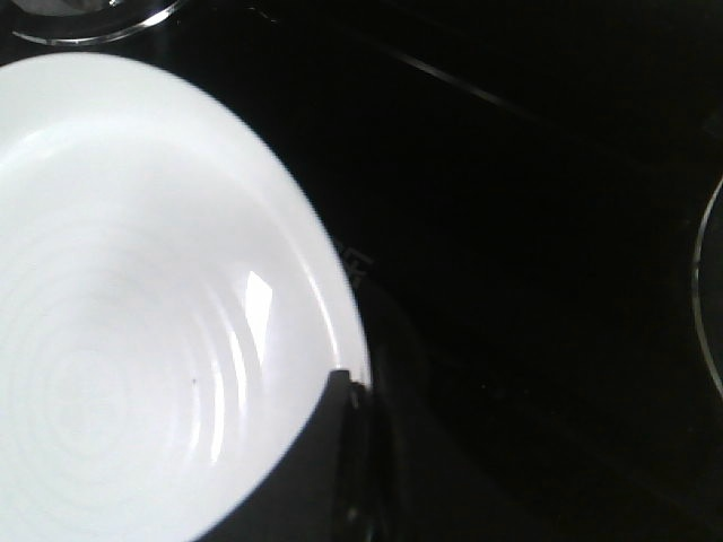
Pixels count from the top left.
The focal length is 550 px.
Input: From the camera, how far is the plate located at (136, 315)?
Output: About 0.145 m.
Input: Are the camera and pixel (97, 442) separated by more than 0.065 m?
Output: yep
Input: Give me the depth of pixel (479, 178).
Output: It's 0.237 m away.
